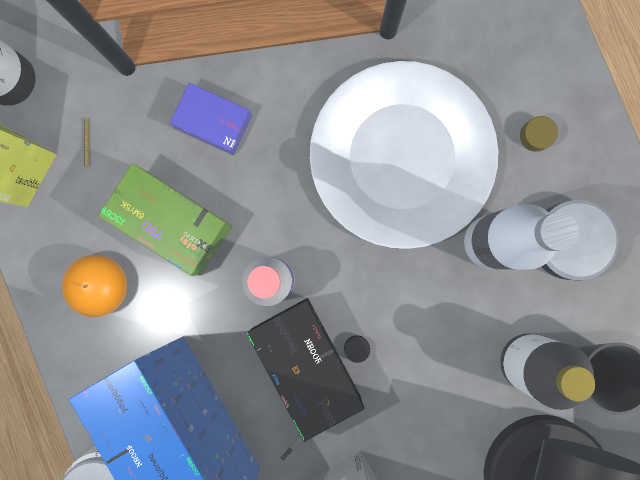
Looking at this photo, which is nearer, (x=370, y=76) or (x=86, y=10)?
(x=86, y=10)

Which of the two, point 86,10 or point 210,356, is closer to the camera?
point 86,10

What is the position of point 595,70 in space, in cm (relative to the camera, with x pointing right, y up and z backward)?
(30.5, 18.7, -81.3)

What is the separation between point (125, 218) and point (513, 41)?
0.462 meters

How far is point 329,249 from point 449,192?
0.145 metres

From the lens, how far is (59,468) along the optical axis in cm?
155.2

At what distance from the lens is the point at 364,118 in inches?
31.77

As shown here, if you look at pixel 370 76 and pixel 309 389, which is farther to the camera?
pixel 370 76

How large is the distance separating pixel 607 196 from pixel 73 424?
0.635 metres

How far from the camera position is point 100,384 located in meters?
0.591

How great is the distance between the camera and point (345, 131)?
803 millimetres

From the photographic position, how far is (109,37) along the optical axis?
71.4cm

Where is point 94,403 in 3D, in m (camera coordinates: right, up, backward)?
(-0.181, -0.131, -0.590)

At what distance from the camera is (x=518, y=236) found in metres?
0.632

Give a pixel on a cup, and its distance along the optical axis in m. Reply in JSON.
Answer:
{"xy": [615, 377], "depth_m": 0.786}

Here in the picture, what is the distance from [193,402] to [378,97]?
1.234 feet

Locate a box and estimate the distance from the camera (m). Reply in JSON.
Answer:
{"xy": [165, 221], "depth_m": 0.739}

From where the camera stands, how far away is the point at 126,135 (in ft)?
2.662

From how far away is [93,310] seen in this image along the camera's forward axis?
753 mm
